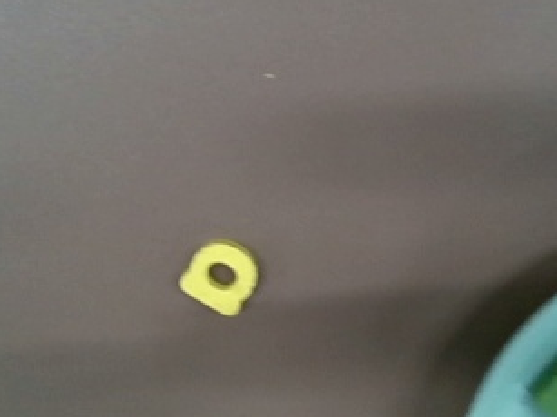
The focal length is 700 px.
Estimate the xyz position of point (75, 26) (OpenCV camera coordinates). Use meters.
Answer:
(-0.072, -0.065, 0.247)

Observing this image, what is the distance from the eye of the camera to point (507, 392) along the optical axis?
0.263m

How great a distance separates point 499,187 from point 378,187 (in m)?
0.045

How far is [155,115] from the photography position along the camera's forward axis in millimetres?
254

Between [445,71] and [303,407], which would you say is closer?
[445,71]

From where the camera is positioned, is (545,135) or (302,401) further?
(302,401)

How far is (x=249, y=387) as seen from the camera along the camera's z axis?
0.280 meters

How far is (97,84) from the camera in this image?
0.252 meters

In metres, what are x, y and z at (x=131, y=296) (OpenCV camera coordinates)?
(-0.056, 0.034, 0.272)

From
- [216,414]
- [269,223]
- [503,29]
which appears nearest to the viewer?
[503,29]

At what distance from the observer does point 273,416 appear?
0.283 metres

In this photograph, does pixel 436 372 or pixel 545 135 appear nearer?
pixel 545 135

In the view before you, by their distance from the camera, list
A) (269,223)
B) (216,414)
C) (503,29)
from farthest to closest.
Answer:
(216,414) → (269,223) → (503,29)

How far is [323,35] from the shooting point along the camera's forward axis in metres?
0.245

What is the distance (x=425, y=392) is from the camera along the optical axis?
0.278 metres

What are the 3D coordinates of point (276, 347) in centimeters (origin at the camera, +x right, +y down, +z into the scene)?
(-0.1, 5.4, 27.5)

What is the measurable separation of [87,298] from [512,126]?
172 mm

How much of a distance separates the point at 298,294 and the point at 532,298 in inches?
3.51

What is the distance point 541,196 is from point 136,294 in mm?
156

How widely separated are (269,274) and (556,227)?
108 millimetres

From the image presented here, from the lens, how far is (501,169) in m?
0.255

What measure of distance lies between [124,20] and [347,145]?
9.1cm

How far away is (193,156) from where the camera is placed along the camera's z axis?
0.258 meters
